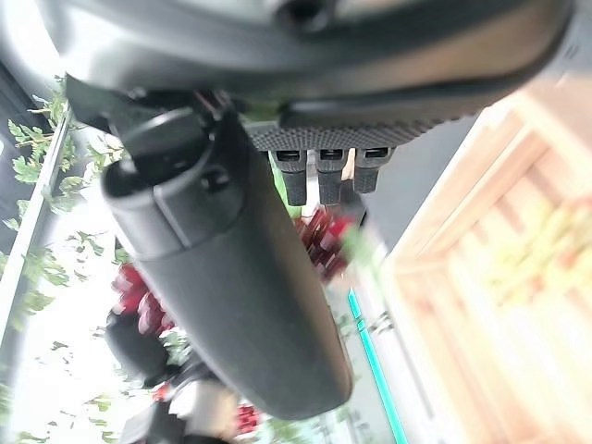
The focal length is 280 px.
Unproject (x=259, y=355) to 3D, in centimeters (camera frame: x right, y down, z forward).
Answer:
(-0.7, 2.8, 6.2)

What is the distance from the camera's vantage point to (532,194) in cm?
37.2

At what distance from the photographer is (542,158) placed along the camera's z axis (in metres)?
0.350

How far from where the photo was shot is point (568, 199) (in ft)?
1.064

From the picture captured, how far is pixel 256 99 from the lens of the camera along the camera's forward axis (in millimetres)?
50

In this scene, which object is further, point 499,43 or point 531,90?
point 531,90

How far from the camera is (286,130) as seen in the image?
6.9 cm

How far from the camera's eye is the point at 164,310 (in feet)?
0.835

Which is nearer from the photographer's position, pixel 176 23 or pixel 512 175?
pixel 176 23

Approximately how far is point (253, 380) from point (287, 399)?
0.51 inches

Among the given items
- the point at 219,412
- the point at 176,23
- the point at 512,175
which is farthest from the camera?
the point at 512,175

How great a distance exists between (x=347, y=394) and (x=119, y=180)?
8.2 centimetres

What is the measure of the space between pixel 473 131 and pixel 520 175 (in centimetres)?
15.3

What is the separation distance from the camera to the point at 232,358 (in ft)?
0.201

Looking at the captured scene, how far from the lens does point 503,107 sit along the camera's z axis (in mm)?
274

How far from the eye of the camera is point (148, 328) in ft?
0.845

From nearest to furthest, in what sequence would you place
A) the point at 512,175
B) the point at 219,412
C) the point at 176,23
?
the point at 176,23 → the point at 219,412 → the point at 512,175

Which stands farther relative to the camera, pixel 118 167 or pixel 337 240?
pixel 337 240

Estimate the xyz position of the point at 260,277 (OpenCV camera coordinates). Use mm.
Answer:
(-6, 9, 54)

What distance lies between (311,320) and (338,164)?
10.0cm

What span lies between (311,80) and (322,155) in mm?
92

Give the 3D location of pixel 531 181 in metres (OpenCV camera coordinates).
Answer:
(0.318, -0.062, 0.370)
